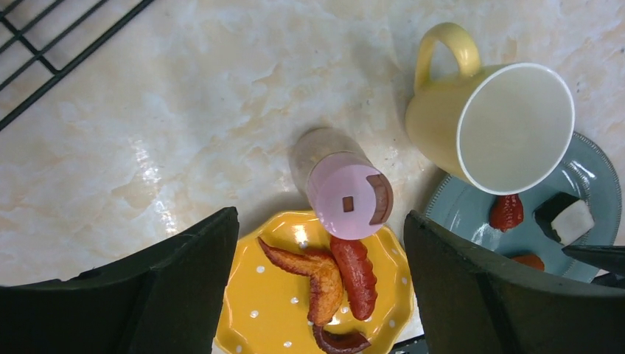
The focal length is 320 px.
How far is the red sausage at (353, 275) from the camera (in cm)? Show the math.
Real size ≈ 2.7 cm
Opposite edges: (343, 279), (372, 269)
Size in the image = √((372 - 343)² + (279 - 269)²) = 31 px
Distance from the camera = focal length × real size / size in the image = 320 × 2.7 / 31 = 27.9 cm
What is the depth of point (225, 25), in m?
0.246
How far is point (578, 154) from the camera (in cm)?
30.2
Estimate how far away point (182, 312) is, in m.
0.092
